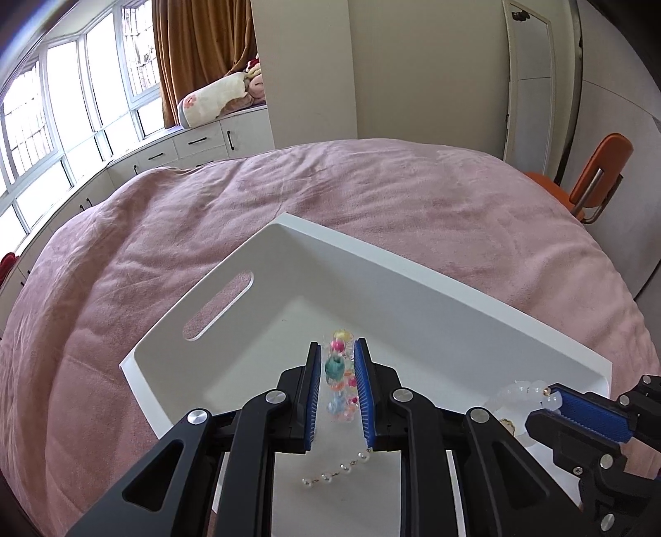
Query: How far into the scene is the surface at x=408, y=237, counting from the camera? No need to be exact. Spell it out.
Result: Thirty-one centimetres.
Query: what is distance of the surface at x=396, y=435 to the camera
No need to be exact. Spell it out.
Result: Six centimetres.
Query: Could you check if the surface at x=296, y=136 is closer to the camera than 44 centimetres? Answer yes or no.
Result: No.
Query: Between the surface at x=202, y=422 and the surface at x=478, y=415, how far is it? No need to be exact. Spell it out.
Result: Nine centimetres.
Query: nearer the camera? the surface at x=478, y=415 or the surface at x=506, y=293
Result: The surface at x=478, y=415.
